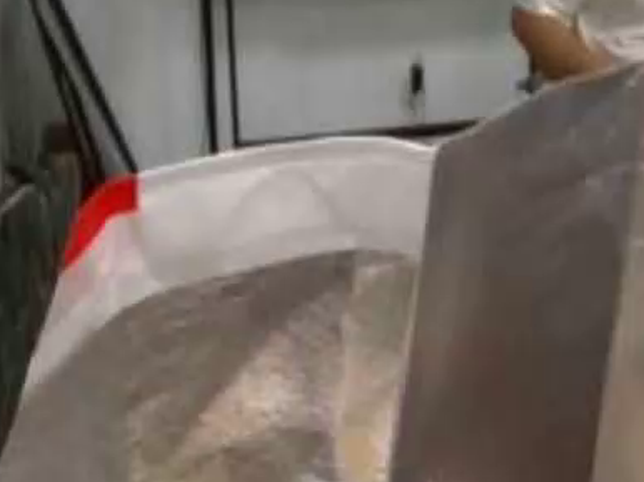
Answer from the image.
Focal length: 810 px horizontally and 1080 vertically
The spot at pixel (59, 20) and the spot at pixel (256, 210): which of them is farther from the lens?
spot at pixel (59, 20)

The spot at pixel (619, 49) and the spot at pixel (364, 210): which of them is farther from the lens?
spot at pixel (619, 49)

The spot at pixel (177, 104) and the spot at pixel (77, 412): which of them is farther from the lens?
spot at pixel (177, 104)

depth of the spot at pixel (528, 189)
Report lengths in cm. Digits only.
27.3

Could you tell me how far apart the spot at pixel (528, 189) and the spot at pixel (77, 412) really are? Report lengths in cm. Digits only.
15.2

